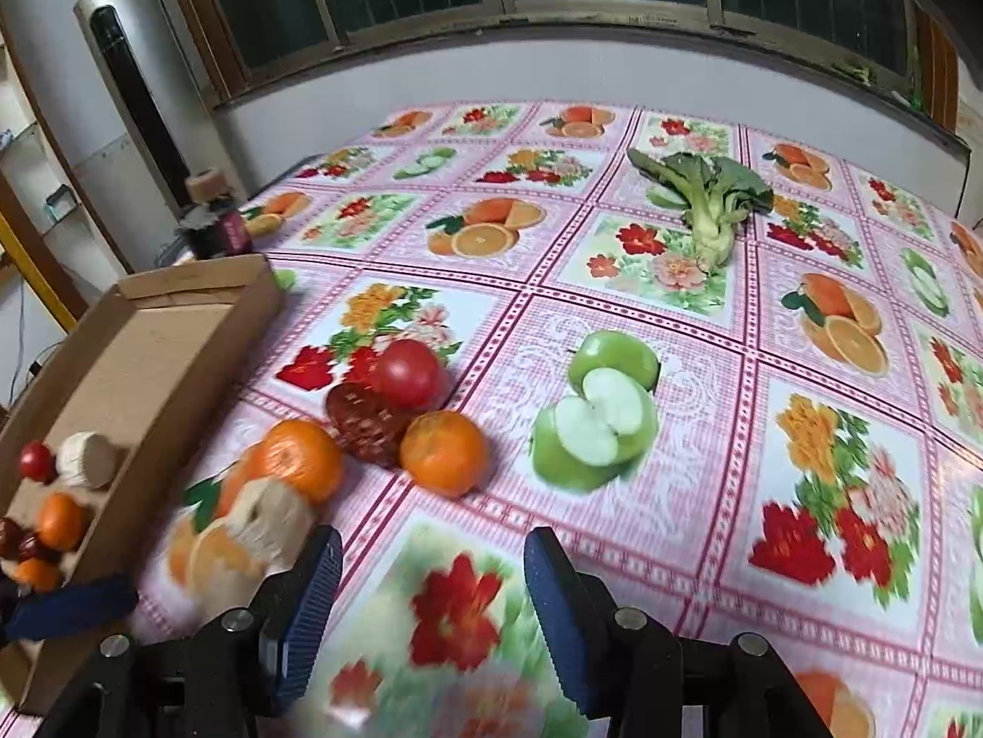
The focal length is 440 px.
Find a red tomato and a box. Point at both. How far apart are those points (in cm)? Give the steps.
Red tomato: pixel (409, 374), depth ~ 18.2 cm
Box: pixel (156, 355), depth ~ 28.2 cm
Offset across the image ~ 20.0 cm
Depth offset = 28.2 - 18.2 = 10.0 cm
Straight-line distance = sqrt(offset across the image**2 + depth offset**2) = sqrt(20.0**2 + 10.0**2) = 22.4 cm
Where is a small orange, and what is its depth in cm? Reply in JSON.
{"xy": [61, 528], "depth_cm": 17.6}
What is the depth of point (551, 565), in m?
0.099
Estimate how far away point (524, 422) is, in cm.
18.1
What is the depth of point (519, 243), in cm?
26.0
